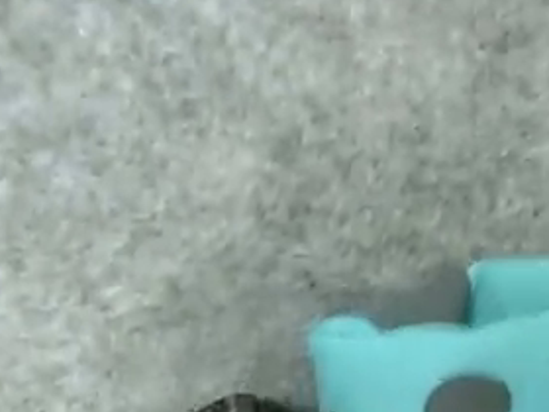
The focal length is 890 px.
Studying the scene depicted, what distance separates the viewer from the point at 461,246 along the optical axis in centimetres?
12.6

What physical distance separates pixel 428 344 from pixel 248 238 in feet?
0.094

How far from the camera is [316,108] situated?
122 mm

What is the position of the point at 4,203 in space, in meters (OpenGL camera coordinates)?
(-0.036, 0.000, -0.120)

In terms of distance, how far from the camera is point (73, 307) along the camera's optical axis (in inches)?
4.82

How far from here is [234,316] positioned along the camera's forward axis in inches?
4.89

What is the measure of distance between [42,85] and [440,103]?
0.174 ft

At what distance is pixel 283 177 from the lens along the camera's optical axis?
12.3 cm

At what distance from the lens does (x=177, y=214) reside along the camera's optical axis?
0.122 m

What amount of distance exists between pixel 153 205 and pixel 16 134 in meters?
0.020

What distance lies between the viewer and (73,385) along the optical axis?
4.87 inches

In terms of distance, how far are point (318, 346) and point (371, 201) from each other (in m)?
0.022

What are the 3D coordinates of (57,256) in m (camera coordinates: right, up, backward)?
(-0.029, -0.007, -0.121)

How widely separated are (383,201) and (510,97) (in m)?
0.023

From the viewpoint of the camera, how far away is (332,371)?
0.379 ft

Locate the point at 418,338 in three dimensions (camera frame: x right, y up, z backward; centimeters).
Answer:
(1.8, -1.7, -11.3)

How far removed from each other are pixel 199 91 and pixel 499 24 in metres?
0.042

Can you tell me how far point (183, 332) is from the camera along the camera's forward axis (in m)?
0.124
